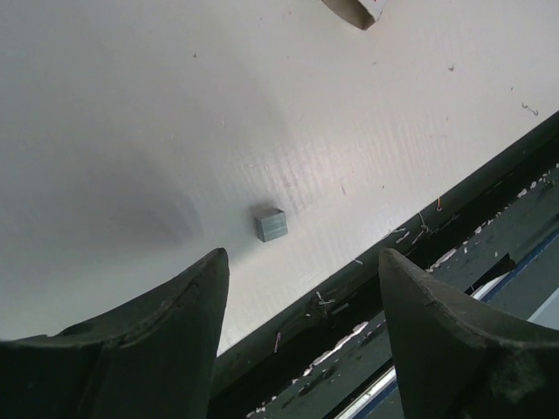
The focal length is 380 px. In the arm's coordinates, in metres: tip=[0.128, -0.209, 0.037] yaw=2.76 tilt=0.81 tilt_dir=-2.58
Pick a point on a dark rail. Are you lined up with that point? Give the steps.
Dark rail: pixel (494, 210)
Spot straight below the gripper: (271, 237)
Offset right in the picture: about 0.176 m
Offset up in the picture: about -0.012 m (as if seen from straight overhead; perspective puts the point's pixel above the landing spot)
Picture right, in the arm's axes = (cos(yaw), sin(yaw)) = (cos(2.76), sin(2.76)) = (-0.928, 0.372)
Picture up, in the arm's axes = (-sin(yaw), cos(yaw)) = (-0.372, -0.928)
Move = offset right * picture right + offset up * picture up = 0.176 * (-0.928, 0.372) + (-0.012) * (-0.372, -0.928) = (-0.159, 0.077) m
Target = tip + move = (0.128, -0.209) + (-0.159, 0.077) = (-0.031, -0.132) m
Distance to move = sqrt((-0.159)^2 + 0.077^2) = 0.177 m
Lined up (within 0.02 m)? 0.177 >= 0.02, so no
